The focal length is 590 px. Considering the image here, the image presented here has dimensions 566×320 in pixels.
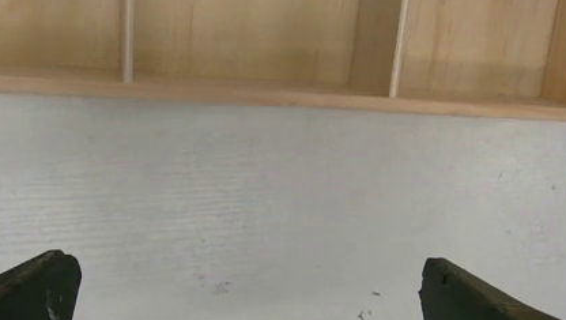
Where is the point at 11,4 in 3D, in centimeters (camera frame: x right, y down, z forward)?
(-11.3, -6.4, 24.6)

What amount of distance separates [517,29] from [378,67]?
9.5cm

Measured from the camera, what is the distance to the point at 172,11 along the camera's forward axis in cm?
26.4

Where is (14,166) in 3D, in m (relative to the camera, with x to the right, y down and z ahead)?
(-0.122, 0.003, 0.264)

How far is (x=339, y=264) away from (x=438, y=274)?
18.5cm

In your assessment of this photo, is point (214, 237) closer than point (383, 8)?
No

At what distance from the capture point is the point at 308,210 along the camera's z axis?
0.30 metres

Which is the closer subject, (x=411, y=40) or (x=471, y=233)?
(x=411, y=40)

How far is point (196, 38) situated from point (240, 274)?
120 mm

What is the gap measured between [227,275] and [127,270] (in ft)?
0.17

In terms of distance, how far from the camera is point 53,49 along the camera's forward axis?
0.833 ft

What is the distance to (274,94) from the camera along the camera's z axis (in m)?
0.24

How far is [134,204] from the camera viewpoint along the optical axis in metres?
0.28

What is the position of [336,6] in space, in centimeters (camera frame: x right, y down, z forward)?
(2.5, -7.1, 28.2)

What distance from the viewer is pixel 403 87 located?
0.969 ft

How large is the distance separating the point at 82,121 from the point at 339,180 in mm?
130

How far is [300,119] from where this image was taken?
0.963 ft

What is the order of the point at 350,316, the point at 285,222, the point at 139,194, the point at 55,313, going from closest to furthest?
the point at 55,313 → the point at 139,194 → the point at 285,222 → the point at 350,316

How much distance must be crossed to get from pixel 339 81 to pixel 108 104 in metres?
0.11

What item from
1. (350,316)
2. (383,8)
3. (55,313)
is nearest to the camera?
(55,313)

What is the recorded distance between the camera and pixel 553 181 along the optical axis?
0.34m

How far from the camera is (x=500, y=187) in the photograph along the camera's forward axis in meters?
0.33

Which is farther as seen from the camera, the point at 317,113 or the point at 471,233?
the point at 471,233
